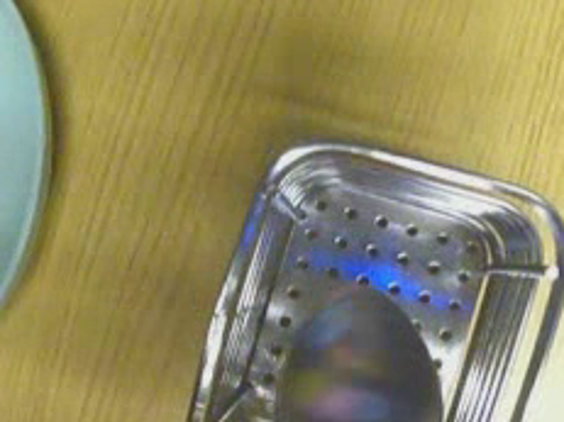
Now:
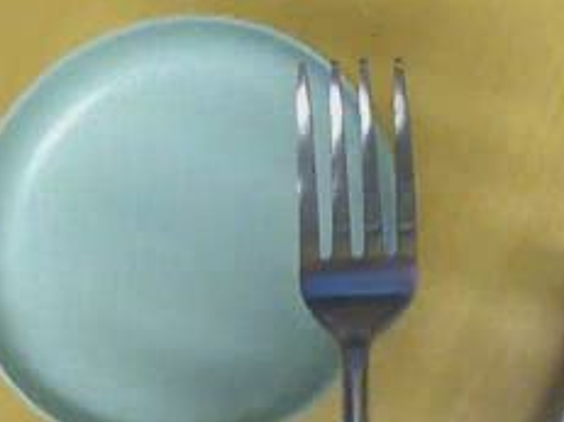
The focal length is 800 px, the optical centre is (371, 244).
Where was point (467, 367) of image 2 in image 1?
[150, 267]
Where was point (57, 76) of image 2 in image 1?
out of view
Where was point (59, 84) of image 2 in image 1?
out of view
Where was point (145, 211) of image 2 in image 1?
out of view
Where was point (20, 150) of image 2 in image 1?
out of view
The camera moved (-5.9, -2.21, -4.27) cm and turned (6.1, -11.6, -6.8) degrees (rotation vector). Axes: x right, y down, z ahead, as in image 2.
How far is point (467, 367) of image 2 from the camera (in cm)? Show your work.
Match in image 1: (150, 267)
Lens distortion: too large to triangulate
Estimated depth ~ 31.7 cm
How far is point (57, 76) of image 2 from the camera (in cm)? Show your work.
Match in image 1: out of view, so can't triangulate
Estimated depth ~ 34.7 cm
